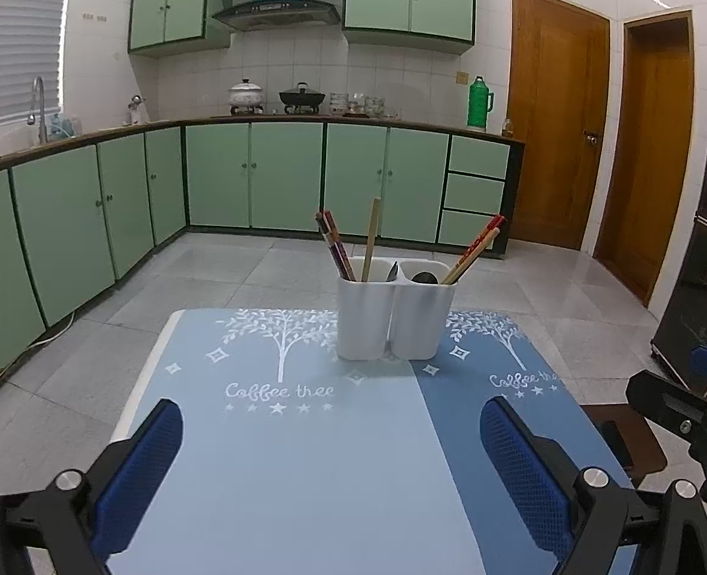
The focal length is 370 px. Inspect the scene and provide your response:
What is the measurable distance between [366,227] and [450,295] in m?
1.877

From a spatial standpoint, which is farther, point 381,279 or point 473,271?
point 473,271

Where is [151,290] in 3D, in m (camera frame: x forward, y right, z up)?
(1.635, -0.992, -0.010)

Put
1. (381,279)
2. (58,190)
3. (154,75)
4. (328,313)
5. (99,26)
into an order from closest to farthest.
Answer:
(381,279) < (328,313) < (58,190) < (99,26) < (154,75)

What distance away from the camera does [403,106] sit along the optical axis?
242.0 centimetres

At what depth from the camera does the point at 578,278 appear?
2200mm

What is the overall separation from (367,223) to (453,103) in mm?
1128

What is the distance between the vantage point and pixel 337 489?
316 mm

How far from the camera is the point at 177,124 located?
2.007 meters

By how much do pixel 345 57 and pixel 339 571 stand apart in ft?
9.110

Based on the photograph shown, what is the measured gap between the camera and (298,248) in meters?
2.215

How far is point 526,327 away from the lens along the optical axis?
1.604m

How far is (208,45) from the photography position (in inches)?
84.14

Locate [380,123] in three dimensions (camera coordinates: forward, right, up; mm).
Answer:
(1998, 163, 949)

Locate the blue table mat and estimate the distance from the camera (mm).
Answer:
(306,487), 314 mm

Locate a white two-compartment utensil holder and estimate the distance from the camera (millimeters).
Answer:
(394,316), 477 millimeters

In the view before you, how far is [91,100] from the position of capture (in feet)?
5.586

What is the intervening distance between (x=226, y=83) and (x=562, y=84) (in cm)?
257.8

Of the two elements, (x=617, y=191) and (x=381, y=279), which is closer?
(x=381, y=279)
